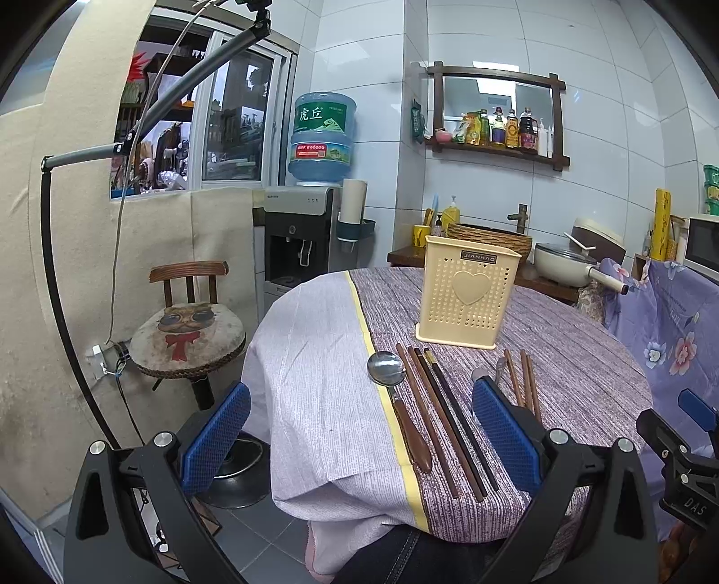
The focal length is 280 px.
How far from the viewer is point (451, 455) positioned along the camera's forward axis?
0.21 meters

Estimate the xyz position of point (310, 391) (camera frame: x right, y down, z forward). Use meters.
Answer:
(-0.054, 0.097, 0.287)

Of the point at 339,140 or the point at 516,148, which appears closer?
the point at 339,140

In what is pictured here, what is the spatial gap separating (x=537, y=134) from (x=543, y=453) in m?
1.44

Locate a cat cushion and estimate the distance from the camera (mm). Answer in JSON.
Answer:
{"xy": [189, 333], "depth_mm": 565}

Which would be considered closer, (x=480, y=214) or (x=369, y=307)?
(x=369, y=307)

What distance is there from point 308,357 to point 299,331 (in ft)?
0.25

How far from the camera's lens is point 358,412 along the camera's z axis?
262 millimetres

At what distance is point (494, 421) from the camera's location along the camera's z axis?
0.295ft

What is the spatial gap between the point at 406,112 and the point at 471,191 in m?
0.53

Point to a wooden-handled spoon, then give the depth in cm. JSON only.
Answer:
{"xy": [396, 395], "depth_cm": 28.8}

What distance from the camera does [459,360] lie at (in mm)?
362

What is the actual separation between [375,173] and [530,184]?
78.7cm

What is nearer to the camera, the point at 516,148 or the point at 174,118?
the point at 174,118

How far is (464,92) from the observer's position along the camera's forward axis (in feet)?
3.54

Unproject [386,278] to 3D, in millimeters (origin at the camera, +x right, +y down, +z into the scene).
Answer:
(68, -62, 719)

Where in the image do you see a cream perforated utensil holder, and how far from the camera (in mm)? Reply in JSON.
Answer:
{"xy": [468, 292], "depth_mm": 370}

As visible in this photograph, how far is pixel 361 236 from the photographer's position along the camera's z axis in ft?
3.32

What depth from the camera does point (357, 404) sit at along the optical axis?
0.27 m

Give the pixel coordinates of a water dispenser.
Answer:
(301, 234)

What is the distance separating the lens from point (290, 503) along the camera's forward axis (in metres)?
0.22

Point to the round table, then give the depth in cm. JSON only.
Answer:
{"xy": [584, 360], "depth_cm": 35.5}
